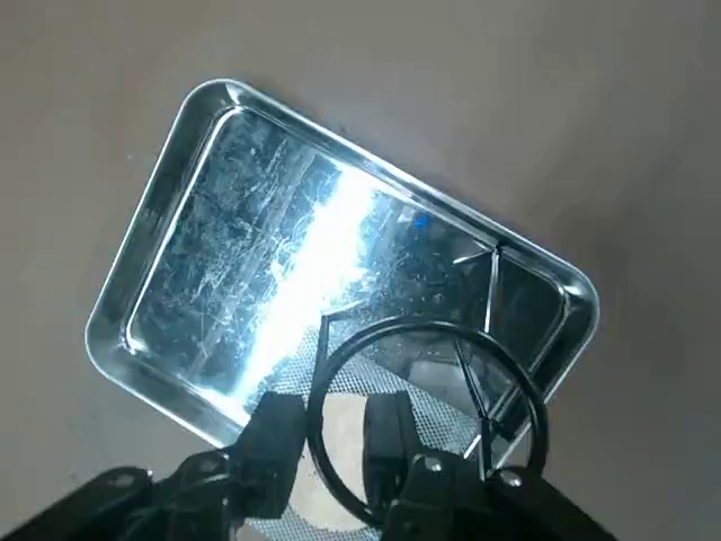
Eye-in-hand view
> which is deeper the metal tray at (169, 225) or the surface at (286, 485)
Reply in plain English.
Depth comparison of the metal tray at (169, 225) and the surface at (286, 485): the farther is the metal tray at (169, 225).
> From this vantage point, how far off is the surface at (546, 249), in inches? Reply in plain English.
Measured from the camera, the surface at (546, 249) is 9.8 in away.
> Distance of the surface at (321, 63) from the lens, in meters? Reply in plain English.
The distance from the camera to the surface at (321, 63) is 0.253 m.
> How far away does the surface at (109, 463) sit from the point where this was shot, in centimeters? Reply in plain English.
Along the camera's viewing axis, the surface at (109, 463) is 31.2 cm out.
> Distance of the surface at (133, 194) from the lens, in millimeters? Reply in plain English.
Relative to the camera, the surface at (133, 194) sits at a depth of 282 mm.
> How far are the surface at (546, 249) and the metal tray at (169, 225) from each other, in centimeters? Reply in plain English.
The distance of the surface at (546, 249) from the metal tray at (169, 225) is about 23.2 cm.
